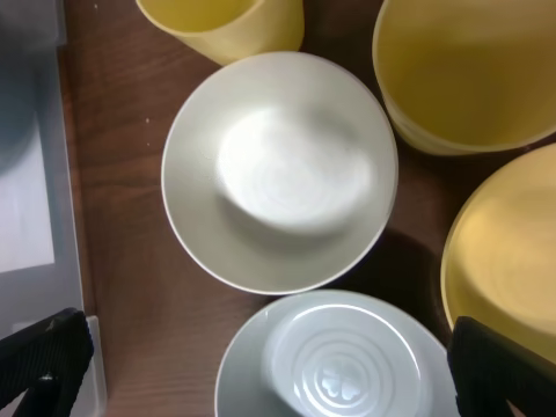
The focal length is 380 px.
Input: Guess how far pixel (133, 38) is from the lens.
Output: 25.8 centimetres.
Input: Using depth, how far is pixel (110, 126) from pixel (122, 117)?
Output: 1.1 centimetres.
Input: What depth would a depth sensor at the camera report for pixel (110, 126)?
Output: 26.2 centimetres.
